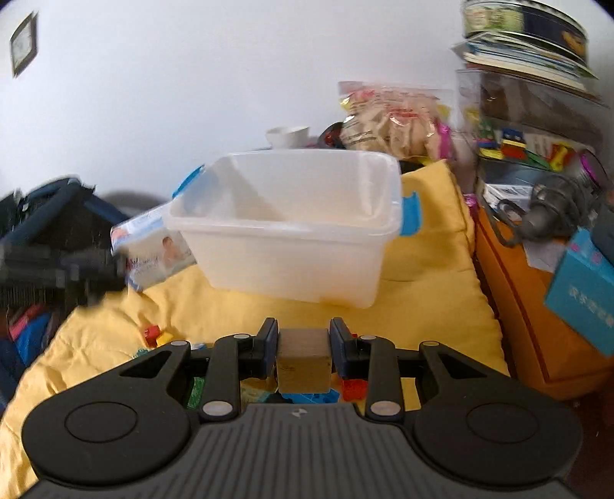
Q1. The orange box at [537, 319] is how far from the tan wooden cube at [304, 361]?
A1. 27.5cm

Q2. The spot at [495, 380] is how far from the snack bag at [392, 123]?
A2. 54.0cm

Q3. The spot at [486, 289] is how far from the spot at [543, 292]?
A3. 16.3cm

Q4. The spot at [268, 206] is how far from the spot at [365, 228]?
A4. 25.1cm

Q5. The spot at [177, 133] is how far from the spot at [484, 245]?
A5. 87.2cm

Q6. Give me the range from the camera to the snack bag at [392, 123].
A6. 49.7cm

Q7. Which one is deeper in the image, the spot at [495, 380] or the orange box at [537, 319]?
A7. the orange box at [537, 319]

Q8. Is it the spot at [543, 292] or the tan wooden cube at [304, 361] that's farther from the camera?
A8. the spot at [543, 292]

